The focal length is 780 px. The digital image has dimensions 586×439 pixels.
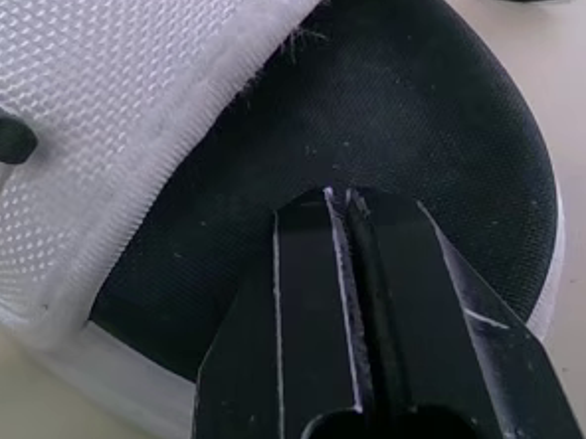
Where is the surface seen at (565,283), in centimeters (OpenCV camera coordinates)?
(4.0, 0.9, 11.5)

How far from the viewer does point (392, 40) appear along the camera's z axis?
11.4cm

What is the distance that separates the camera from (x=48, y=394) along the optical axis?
4.33 inches

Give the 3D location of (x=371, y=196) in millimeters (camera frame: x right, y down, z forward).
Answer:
(9, -3, 91)

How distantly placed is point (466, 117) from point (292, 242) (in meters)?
0.044

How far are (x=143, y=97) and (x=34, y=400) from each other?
0.048 metres

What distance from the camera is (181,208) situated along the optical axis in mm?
99

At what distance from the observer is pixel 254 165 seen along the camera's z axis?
0.333 feet

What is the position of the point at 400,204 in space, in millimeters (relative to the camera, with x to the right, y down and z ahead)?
(12, -2, 89)

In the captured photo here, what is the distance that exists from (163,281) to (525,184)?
2.11 inches

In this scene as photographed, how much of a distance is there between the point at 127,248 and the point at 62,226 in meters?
0.010

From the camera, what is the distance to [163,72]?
91mm

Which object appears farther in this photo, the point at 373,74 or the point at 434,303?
the point at 373,74

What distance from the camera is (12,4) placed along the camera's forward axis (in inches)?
3.52

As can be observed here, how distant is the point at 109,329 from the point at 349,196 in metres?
0.034

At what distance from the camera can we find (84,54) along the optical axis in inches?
3.49

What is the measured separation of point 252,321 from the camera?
7.1 cm

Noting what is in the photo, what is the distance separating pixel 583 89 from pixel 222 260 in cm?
8.4

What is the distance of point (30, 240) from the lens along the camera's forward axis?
0.091 m
